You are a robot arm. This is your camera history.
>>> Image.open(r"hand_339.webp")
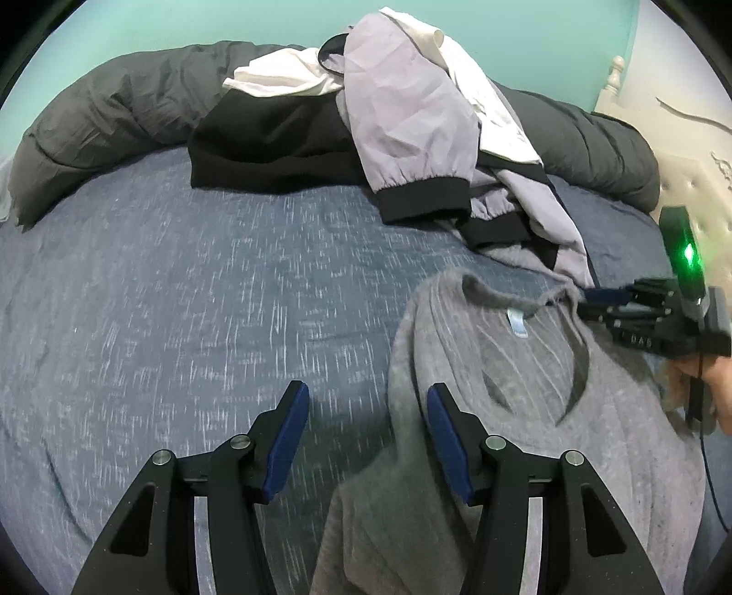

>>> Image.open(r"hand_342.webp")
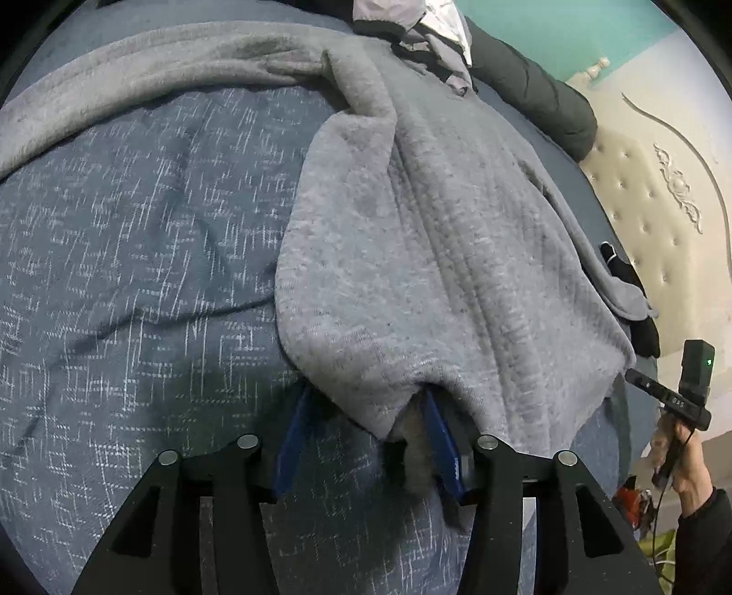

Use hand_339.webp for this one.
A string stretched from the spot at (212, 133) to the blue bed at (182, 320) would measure 22 centimeters.
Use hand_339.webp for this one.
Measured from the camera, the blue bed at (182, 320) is 17 centimeters away.
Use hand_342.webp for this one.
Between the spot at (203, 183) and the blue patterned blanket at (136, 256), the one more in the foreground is the blue patterned blanket at (136, 256).
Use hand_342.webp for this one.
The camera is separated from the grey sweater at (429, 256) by 16 centimeters.
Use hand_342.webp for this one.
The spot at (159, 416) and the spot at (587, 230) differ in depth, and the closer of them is the spot at (159, 416).
